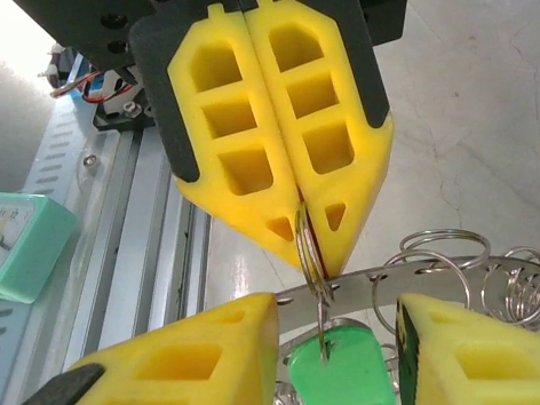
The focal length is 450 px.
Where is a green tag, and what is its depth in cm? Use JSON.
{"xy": [343, 389], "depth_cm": 10.6}
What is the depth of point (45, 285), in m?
0.280
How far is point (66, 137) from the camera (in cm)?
35.6
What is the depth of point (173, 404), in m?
0.058
